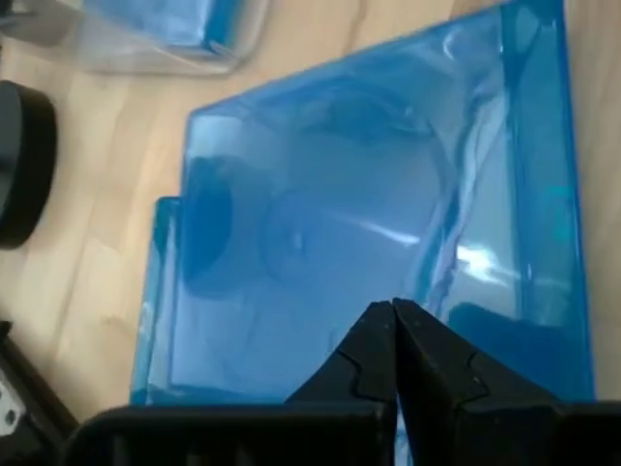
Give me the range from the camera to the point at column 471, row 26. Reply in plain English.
14.9 centimetres from the camera.
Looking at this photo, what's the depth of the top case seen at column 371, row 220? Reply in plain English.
Roughly 16.5 centimetres.
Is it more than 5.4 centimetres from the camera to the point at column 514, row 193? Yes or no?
yes
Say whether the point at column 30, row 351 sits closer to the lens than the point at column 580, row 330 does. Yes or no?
no
